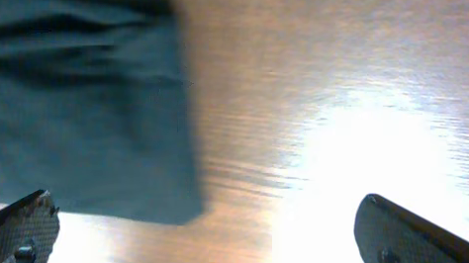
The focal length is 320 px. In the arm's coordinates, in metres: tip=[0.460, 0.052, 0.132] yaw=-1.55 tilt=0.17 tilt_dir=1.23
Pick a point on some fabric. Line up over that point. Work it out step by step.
Fabric: at (41, 83)
Spot straight below the gripper: (239, 68)
Offset right in the picture ~ -0.160 m
Offset up in the picture ~ -0.022 m
Picture right, in the arm's axes = (cos(yaw), sin(yaw)) = (cos(-1.55), sin(-1.55)) = (0.021, -1.000)
Picture up, in the arm's axes = (-sin(yaw), cos(yaw)) = (1.000, 0.021)
Move = offset right * picture right + offset up * picture up = -0.160 * (0.021, -1.000) + (-0.022) * (1.000, 0.021) = (-0.025, 0.160) m
Goal = tip + move = (0.460, 0.052) + (-0.025, 0.160) = (0.435, 0.212) m
Length of the move = sqrt((-0.025)**2 + 0.160**2) = 0.162 m
Lined up to begin with (within 0.02 m)? 0.162 >= 0.02, so no
